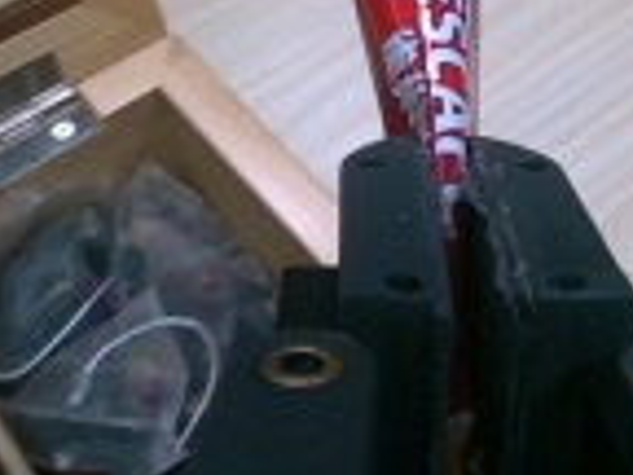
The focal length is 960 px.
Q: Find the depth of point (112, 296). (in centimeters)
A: 21.0 centimeters, roughly.
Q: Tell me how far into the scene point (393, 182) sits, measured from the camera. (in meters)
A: The depth is 0.094 meters.
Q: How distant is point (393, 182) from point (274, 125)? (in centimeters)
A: Estimated: 21.7 centimeters.
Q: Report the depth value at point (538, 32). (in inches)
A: That's 13.0 inches.
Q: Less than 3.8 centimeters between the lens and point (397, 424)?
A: no
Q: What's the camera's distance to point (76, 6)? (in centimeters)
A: Looks like 21.6 centimeters.
